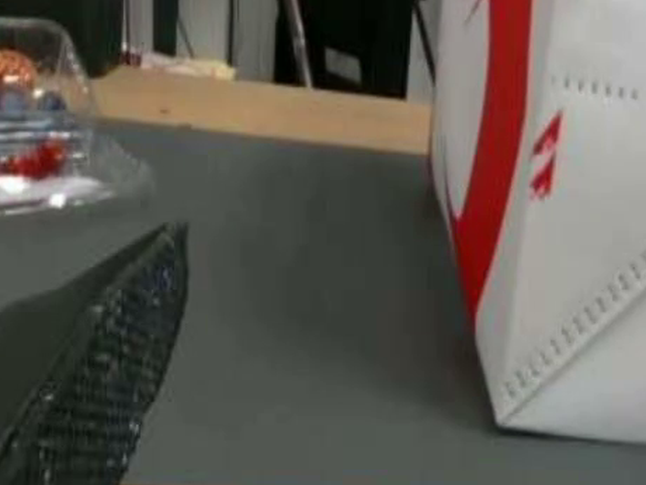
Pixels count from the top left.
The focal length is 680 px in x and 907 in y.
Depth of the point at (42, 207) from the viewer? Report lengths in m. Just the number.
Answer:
0.407
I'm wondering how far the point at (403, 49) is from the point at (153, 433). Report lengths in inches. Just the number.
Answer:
83.0
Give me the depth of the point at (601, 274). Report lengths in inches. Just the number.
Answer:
8.7
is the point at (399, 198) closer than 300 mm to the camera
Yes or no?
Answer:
No
